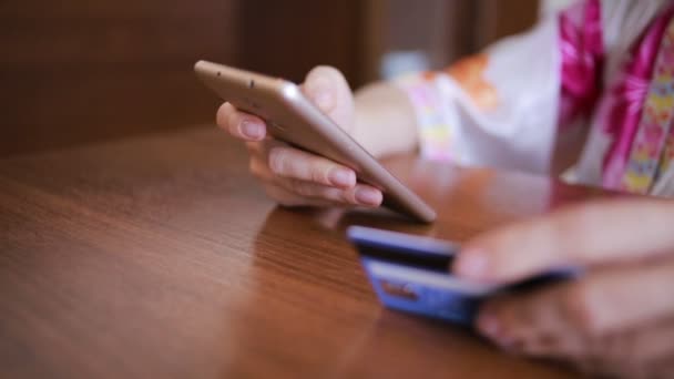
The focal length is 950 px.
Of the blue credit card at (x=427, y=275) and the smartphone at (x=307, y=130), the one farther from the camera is the smartphone.
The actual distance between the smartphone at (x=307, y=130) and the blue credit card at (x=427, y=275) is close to 10.5 cm.
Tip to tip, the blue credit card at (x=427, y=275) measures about 8.5 cm.
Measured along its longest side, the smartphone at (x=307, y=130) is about 12.9 cm.
